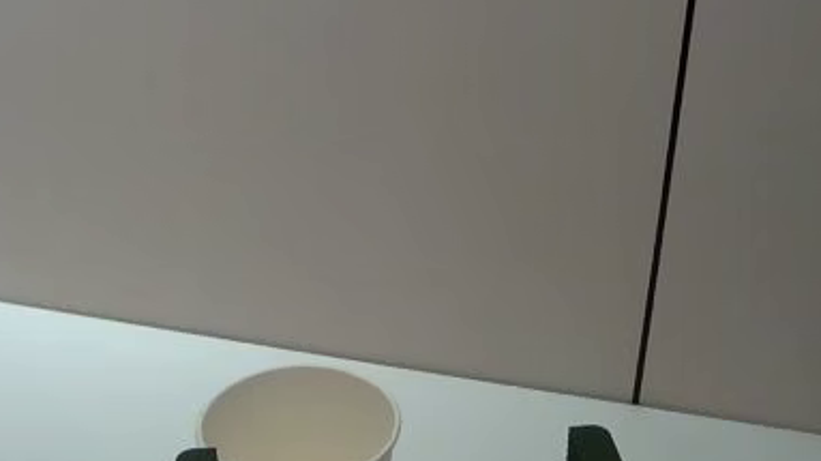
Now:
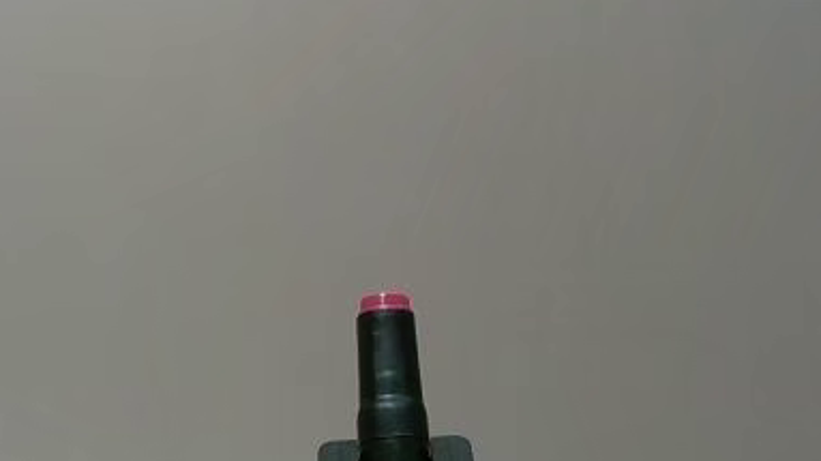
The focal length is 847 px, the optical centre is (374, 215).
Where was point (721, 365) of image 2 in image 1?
[497, 26]
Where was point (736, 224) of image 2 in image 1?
out of view
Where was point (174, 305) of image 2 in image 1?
[105, 24]
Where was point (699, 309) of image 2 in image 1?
out of view
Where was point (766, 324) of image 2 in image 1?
out of view
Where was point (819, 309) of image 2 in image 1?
out of view
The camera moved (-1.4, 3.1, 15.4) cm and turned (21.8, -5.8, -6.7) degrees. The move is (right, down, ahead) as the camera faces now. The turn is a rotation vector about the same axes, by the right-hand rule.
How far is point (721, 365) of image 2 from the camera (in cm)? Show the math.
Match in image 1: (497, 26)
Lens distortion: small
Corrected for the turn = (497, 26) rotated by (-21.8, 5.8, 6.7) degrees = (588, 373)
Shift in x = 588 - 721 = -133 px
Pixels from centre = 588 - 374 = 214 px
Depth = (focal length * move right - pixels from centre * move ahead) / shift = (847 * (-1.4) - 214 * 15.4) / (-133) = (-1185.8 - 3295.6) / (-133) = -4481.4 / (-133) = 33.7 cm
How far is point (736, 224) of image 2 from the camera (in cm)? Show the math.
Match in image 1: out of view, so can't triangulate
Depth by eye: about 33.4 cm
